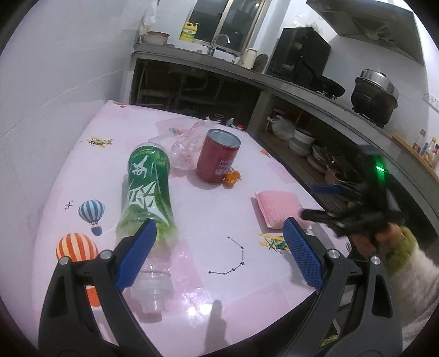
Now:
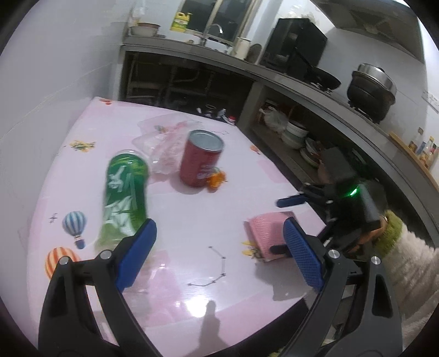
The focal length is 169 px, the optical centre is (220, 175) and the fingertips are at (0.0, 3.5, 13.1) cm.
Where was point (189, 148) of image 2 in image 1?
[208, 144]
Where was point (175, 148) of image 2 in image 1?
[193, 146]
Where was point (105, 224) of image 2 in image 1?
[130, 205]
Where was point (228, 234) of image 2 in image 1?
[245, 226]
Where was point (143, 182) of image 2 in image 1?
[166, 172]
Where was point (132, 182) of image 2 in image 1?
[155, 171]
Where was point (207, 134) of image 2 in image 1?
[224, 133]
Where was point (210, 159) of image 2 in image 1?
[228, 155]
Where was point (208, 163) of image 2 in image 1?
[226, 158]
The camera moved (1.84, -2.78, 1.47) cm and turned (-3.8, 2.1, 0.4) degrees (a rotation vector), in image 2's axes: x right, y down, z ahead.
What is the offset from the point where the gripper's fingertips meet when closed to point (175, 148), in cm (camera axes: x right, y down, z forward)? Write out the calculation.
Match in image 1: (193, 146)
Lens distortion: small
With the camera's turn undone = (193, 146) rotated by (3.8, -2.1, -0.4) degrees = (186, 134)
Parallax in y = 134 - 148 = -14 px
Pixels from centre = 134 - 175 = -41 px
Depth = (focal length * move down - pixels from centre * move ahead) / parallax = (169 * (-2.78) - (-41) * 1.47) / (-14) = (-469.82 - (-60.27)) / (-14) = -409.55 / (-14) = 29.3 cm
Right of the camera ~ -8.2 cm
Down from the camera ~ -4.7 cm
From the fingertips = (right, down, depth) - fingertips = (-8.2, -4.7, 29.3) - (0.0, 3.5, 13.1) = (-8.2, -8.2, 16.2) cm
Would closing now pinch that exact spot? no
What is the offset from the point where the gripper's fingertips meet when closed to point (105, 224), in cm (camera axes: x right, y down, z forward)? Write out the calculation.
Match in image 1: (130, 205)
Lens distortion: too large to triangulate
Depth by eye ~ 13.5 cm
Right of the camera ~ -11.5 cm
Down from the camera ~ 5.0 cm
From the fingertips = (right, down, depth) - fingertips = (-11.5, 5.0, 13.5) - (0.0, 3.5, 13.1) = (-11.5, 1.5, 0.4) cm
Would closing now pinch that exact spot? no
